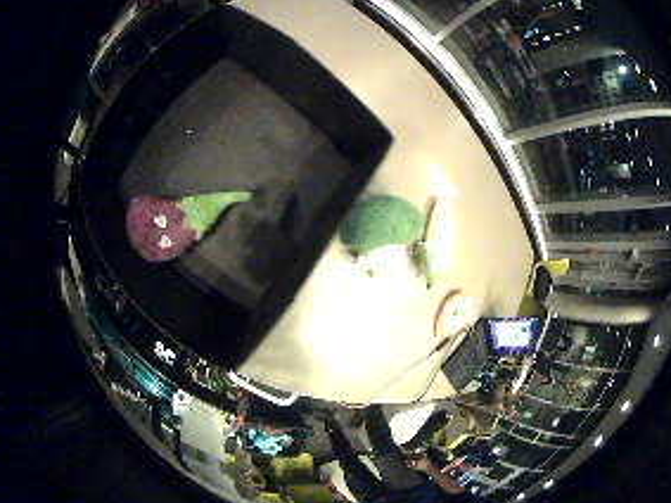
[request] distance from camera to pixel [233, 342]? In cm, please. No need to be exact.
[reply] 24 cm
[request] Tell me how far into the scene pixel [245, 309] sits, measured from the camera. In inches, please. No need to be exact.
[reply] 12 in
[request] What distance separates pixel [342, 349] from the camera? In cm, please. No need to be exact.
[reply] 39 cm
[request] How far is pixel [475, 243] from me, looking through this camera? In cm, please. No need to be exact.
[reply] 47 cm
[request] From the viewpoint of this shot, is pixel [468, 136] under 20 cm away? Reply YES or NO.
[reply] NO
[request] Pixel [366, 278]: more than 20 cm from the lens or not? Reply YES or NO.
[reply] YES
